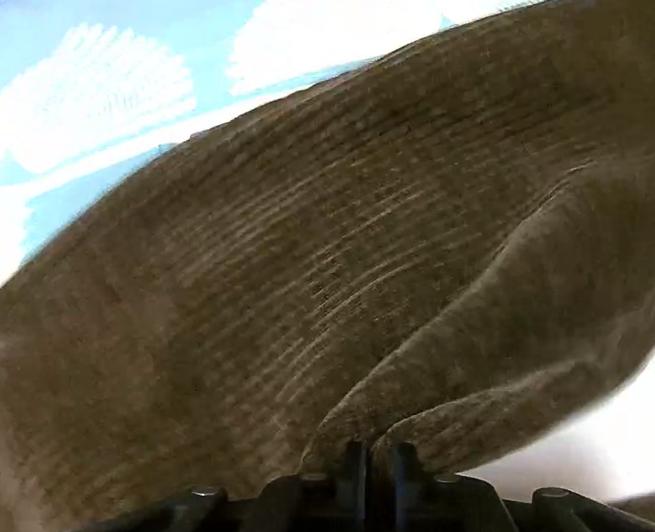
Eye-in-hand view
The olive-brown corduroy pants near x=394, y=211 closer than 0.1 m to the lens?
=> no
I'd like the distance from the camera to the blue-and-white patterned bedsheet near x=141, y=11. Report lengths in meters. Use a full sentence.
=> The camera is separated from the blue-and-white patterned bedsheet near x=141, y=11 by 0.335 m.
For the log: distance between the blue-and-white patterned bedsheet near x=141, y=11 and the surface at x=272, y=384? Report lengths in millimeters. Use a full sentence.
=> Measured in 3D, the distance from the blue-and-white patterned bedsheet near x=141, y=11 to the surface at x=272, y=384 is 325 mm.
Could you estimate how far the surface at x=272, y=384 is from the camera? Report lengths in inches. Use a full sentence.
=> The depth of the surface at x=272, y=384 is 6.1 in.
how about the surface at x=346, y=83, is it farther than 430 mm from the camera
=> no
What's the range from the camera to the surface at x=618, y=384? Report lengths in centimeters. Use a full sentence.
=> From the lens, the surface at x=618, y=384 is about 14.8 cm away.
